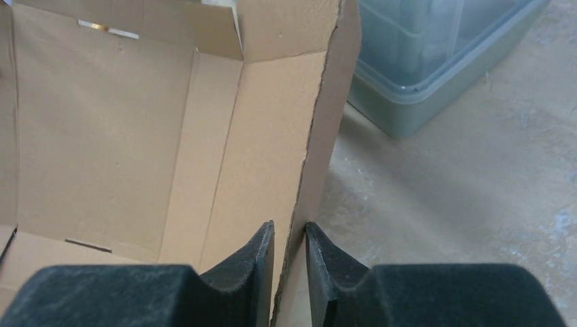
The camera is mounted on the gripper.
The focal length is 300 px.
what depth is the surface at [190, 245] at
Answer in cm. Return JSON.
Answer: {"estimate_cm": 27.2}
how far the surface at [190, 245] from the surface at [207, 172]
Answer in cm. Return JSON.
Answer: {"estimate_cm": 7.1}
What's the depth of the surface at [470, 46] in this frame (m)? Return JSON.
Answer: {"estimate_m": 0.226}
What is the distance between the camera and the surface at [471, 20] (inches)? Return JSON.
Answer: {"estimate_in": 8.1}
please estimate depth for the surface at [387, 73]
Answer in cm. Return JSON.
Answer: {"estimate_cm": 23.8}
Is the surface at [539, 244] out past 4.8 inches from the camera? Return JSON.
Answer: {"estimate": true}
